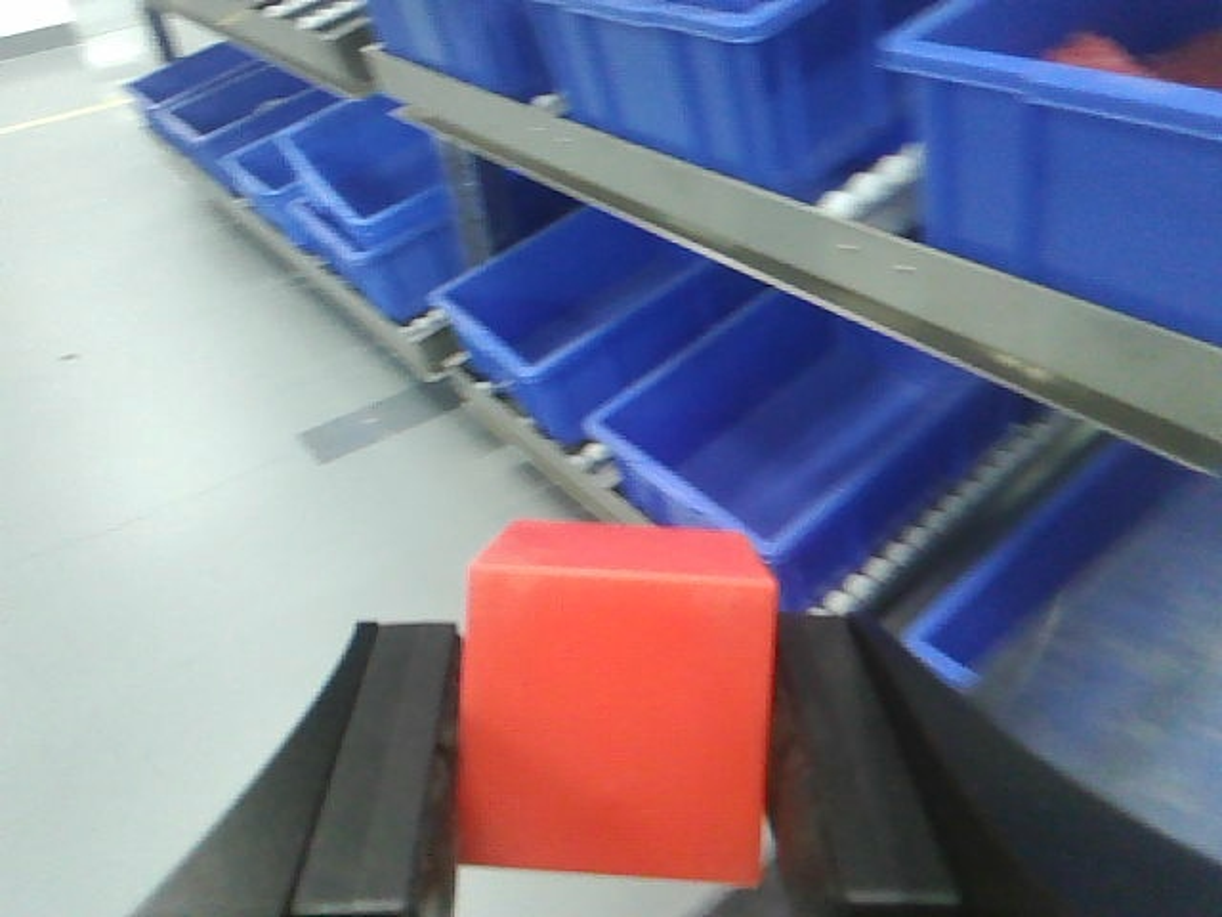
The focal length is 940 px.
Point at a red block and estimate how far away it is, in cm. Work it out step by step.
Pixel: (617, 650)
Edge pixels: (604, 872), (627, 527)
Size in pixels = √((627 − 604)² + (872 − 527)²) = 346 px
Real size ≈ 4.0 cm
Depth = focal length × real size / size in pixels = 940 × 4.0 / 346 = 10.9 cm
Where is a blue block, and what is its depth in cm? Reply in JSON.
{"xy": [1072, 180], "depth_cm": 56.3}
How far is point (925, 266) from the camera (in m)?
0.68
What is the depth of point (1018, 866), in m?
0.07
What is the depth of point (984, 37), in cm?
64.6
